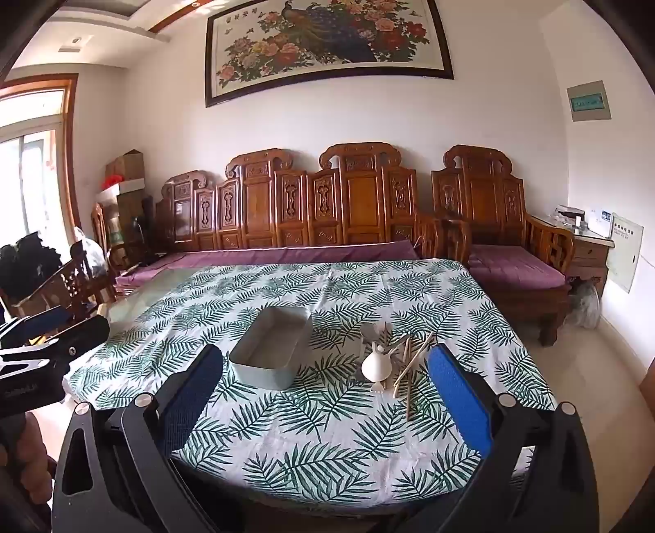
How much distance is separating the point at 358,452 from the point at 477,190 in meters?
1.618

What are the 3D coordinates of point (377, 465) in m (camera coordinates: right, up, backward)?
(0.069, -0.255, -0.265)

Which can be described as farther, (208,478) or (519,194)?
(519,194)

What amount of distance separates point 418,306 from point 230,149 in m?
1.691

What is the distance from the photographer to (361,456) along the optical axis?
28.3 cm

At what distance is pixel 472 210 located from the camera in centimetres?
137.5

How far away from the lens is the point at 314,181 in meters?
1.547

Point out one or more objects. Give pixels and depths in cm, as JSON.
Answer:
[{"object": "white spoon", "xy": [376, 366], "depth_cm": 41.7}]

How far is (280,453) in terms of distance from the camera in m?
0.295

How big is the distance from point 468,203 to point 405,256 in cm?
60.6

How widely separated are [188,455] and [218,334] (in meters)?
0.341

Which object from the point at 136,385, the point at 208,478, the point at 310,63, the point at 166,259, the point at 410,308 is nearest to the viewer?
the point at 208,478

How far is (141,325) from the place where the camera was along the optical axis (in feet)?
2.047

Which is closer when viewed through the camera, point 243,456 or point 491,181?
point 243,456

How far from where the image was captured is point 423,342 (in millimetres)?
502

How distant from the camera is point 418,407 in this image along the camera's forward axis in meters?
0.351

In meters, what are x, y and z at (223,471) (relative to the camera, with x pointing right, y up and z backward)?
(-0.148, -0.279, -0.260)

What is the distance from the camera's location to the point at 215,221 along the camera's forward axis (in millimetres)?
1725
